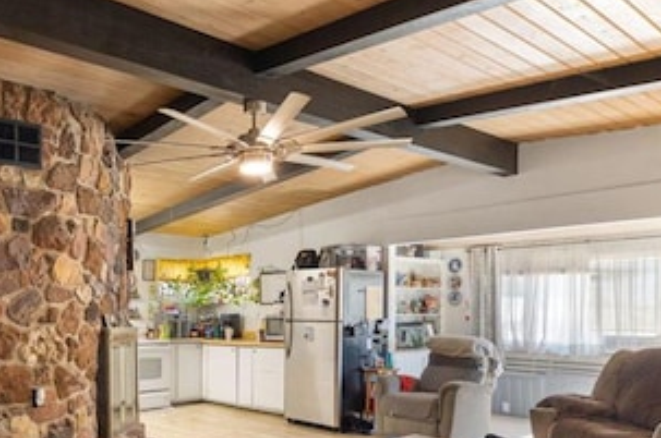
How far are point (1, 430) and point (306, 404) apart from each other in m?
3.67

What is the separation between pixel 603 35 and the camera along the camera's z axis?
146 inches

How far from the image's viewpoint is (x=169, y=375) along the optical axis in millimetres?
7245

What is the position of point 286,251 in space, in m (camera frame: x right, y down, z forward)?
(-0.60, 0.43, 7.72)

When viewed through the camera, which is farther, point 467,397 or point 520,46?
point 467,397

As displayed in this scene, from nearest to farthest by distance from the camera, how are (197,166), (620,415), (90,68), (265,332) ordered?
(90,68) < (620,415) < (197,166) < (265,332)

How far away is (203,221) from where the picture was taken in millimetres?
7761

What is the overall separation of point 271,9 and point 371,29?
1.57 ft

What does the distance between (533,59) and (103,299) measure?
10.2 ft

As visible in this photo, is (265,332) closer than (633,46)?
No

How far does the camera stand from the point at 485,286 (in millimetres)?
7567

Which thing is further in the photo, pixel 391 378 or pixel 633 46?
pixel 391 378

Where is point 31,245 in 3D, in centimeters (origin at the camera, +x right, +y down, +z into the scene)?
(-193, 15, 361)

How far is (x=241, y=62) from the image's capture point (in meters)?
3.43

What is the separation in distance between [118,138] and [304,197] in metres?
2.99

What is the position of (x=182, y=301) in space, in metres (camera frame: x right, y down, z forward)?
(-2.12, 1.17, 8.26)

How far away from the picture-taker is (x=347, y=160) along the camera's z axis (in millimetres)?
5920

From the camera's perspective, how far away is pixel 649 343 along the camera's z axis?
6.55 m

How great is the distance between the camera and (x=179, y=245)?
834 centimetres

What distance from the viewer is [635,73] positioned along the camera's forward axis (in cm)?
416

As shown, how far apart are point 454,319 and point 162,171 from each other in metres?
4.07

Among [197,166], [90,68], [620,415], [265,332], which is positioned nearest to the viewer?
[90,68]

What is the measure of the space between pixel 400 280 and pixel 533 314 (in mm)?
1458
